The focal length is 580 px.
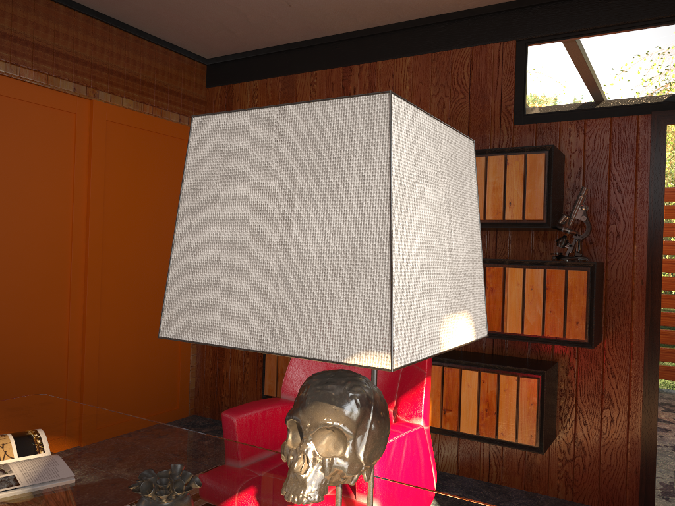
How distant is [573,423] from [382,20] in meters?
2.45

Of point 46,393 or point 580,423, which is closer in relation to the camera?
point 580,423

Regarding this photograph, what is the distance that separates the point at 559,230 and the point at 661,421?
2647 millimetres

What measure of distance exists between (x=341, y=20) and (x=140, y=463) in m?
2.76

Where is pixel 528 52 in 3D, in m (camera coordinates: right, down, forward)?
(1.01, -1.07, 3.10)

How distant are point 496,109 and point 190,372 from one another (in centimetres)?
273

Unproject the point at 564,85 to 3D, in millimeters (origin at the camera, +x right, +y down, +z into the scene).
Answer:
(1168, -863, 3008)

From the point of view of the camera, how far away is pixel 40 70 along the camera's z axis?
3155mm

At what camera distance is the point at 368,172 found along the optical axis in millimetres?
588

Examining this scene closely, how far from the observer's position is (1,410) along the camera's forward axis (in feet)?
6.48

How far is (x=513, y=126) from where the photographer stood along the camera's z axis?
3.11 metres

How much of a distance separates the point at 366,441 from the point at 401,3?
9.63 ft

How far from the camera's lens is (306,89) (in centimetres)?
380

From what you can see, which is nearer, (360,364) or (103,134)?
(360,364)

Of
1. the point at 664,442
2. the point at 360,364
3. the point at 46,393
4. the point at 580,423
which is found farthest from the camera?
the point at 664,442

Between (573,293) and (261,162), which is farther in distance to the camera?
(573,293)

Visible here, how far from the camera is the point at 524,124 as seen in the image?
10.1ft

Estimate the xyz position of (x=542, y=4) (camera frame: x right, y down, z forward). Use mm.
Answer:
(1068, -1294, 3041)

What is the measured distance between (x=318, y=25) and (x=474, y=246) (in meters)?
3.07

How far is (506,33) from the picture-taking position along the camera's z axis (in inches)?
124

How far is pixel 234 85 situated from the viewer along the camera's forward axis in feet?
13.5

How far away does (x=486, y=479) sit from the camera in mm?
3152

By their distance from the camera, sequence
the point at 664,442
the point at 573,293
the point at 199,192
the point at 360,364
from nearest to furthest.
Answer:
the point at 360,364
the point at 199,192
the point at 573,293
the point at 664,442
